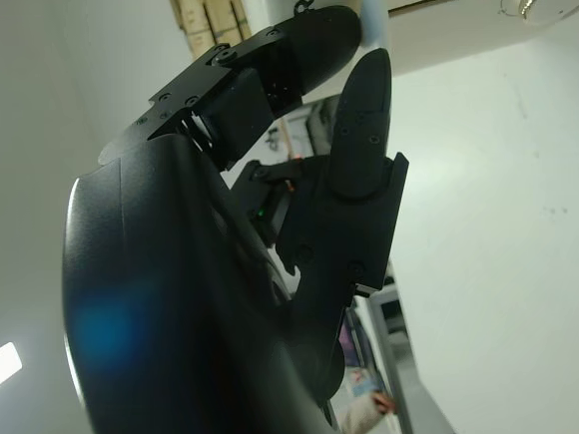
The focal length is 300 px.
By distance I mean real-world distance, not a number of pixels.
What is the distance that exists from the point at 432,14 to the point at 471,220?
235mm

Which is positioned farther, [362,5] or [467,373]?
[467,373]

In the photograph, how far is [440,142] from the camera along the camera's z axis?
1.002 ft

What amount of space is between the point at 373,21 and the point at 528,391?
37.9 centimetres

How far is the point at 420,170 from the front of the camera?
367mm

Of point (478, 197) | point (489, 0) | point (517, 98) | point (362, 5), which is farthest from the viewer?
point (478, 197)

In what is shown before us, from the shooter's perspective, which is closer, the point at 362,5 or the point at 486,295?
the point at 362,5

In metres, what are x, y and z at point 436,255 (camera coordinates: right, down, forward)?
(0.201, 0.053, 0.404)

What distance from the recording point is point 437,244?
1.277 ft

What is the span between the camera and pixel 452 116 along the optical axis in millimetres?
271

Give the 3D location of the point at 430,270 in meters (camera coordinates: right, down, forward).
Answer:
(0.212, 0.081, 0.443)

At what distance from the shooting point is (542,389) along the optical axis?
271mm

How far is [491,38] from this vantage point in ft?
0.456

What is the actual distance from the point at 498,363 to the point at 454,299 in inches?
3.30

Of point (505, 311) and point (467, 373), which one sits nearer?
point (505, 311)

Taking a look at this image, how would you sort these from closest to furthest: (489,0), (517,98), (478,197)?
1. (489,0)
2. (517,98)
3. (478,197)

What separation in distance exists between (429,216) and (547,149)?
0.207 m

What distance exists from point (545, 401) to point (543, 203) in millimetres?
205

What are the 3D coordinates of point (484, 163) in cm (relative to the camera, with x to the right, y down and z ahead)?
(16.5, -4.6, 24.9)

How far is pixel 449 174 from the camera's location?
1.009 ft

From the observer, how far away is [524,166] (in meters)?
0.208

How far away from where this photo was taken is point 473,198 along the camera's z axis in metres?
0.282

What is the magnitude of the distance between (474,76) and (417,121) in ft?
0.368
